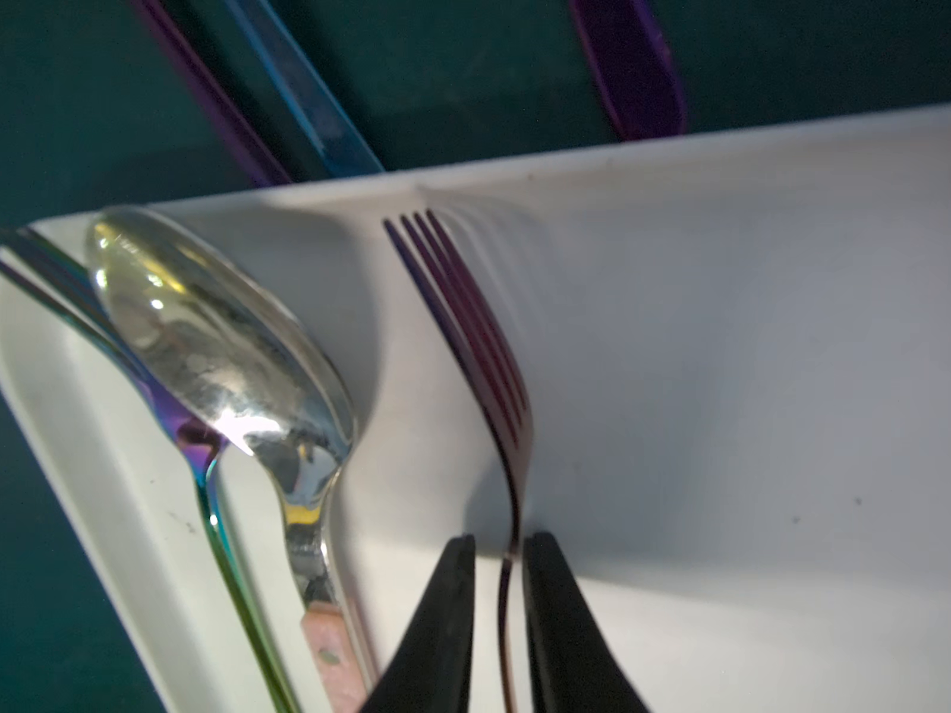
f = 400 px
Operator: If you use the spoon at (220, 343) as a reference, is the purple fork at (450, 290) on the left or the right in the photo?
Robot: Right
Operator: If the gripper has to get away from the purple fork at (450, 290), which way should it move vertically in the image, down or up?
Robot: Down
